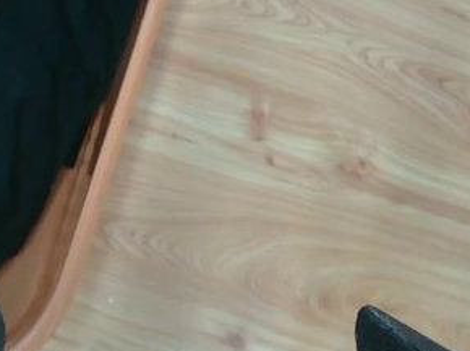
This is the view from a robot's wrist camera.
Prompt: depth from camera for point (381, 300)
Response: Roughly 19.5 inches

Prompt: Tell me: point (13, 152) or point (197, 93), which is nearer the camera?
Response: Point (13, 152)

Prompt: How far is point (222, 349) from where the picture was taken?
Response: Roughly 17.6 inches

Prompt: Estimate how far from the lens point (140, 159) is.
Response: Roughly 18.3 inches

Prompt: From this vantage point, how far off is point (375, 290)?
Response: Roughly 19.5 inches

